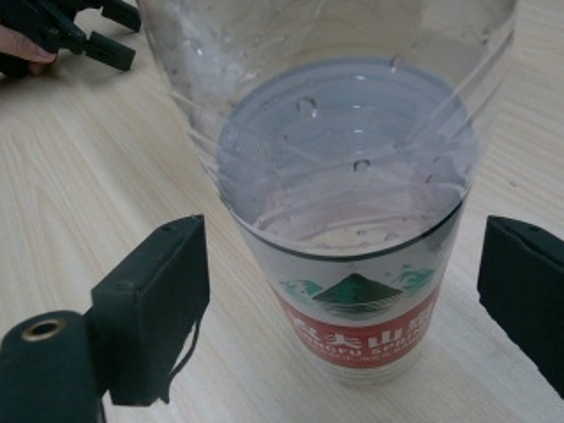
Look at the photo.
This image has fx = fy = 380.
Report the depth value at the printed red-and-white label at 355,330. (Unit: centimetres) 10.8 centimetres
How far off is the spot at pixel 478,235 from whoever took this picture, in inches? 8.1 inches
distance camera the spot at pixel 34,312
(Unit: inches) 9.2 inches
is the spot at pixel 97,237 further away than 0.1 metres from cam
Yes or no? Yes
